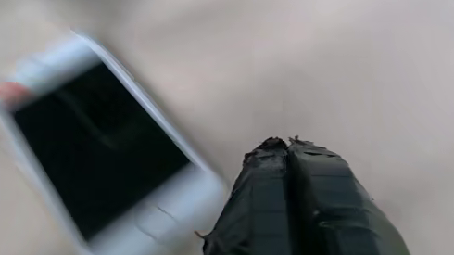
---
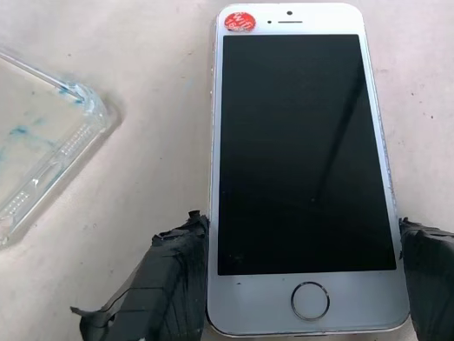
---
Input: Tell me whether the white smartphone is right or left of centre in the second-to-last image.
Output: left
